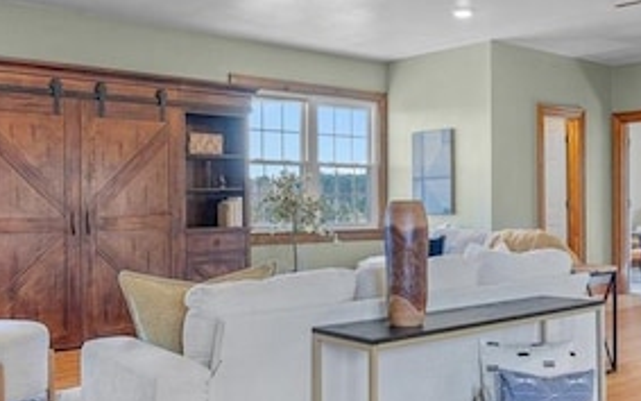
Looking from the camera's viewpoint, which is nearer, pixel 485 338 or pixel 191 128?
pixel 485 338

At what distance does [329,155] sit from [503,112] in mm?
1914

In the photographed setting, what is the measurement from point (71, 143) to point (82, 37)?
108 cm

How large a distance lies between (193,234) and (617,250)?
4874 millimetres

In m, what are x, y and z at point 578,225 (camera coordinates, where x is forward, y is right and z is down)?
(8.30, 2.91, 0.28)

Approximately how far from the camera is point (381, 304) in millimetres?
2786

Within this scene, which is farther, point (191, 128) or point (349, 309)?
point (191, 128)

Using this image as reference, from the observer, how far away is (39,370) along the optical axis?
14.6 feet

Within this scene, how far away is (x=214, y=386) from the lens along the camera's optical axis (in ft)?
7.82

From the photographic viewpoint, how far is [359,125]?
27.8 feet

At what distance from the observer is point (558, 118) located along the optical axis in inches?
342

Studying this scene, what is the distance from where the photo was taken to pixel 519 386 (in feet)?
9.09

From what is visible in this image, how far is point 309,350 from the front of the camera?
259 cm

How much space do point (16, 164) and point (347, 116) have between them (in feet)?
11.7

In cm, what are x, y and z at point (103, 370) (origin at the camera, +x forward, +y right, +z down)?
(264, -70, 56)

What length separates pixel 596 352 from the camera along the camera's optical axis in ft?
10.2

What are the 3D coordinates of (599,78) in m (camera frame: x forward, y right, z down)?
(8.47, 3.21, -1.41)

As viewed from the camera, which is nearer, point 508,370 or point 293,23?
point 508,370

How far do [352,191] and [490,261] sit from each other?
5065 mm

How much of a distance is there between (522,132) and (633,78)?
6.10 feet

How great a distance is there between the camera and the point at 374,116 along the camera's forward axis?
8.51 m

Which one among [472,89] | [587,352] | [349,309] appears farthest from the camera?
[472,89]

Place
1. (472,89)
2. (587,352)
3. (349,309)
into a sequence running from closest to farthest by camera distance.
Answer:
1. (349,309)
2. (587,352)
3. (472,89)
